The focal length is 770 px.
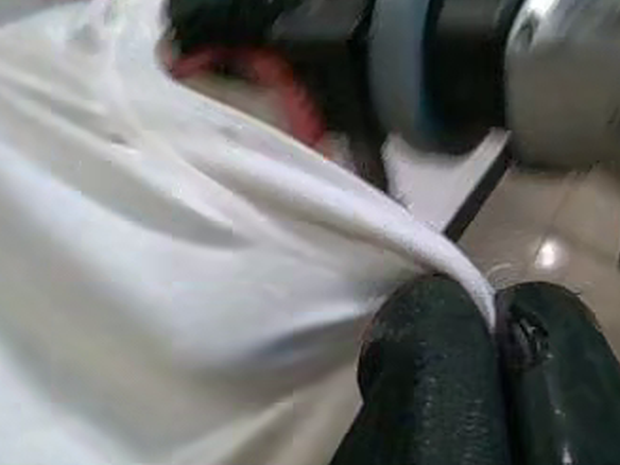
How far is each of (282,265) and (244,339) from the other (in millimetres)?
11

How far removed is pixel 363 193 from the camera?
0.344ft

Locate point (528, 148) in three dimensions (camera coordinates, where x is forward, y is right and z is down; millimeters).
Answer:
(202, 59, -23)

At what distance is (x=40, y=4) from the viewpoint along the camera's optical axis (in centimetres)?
69.8

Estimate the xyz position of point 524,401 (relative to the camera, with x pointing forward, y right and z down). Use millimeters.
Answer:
(66, 19, 15)

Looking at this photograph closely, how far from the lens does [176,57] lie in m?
0.269

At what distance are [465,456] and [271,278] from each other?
0.054 meters

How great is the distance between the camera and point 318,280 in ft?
0.345

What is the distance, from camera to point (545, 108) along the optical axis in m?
0.189

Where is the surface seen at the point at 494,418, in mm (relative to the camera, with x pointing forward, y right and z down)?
(65, 16, 16)

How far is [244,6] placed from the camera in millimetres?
245

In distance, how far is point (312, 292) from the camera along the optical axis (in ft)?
0.344

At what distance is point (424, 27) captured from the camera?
203 mm

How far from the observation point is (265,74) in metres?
0.241

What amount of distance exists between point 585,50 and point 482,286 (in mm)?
105

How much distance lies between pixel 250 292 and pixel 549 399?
5.5 centimetres
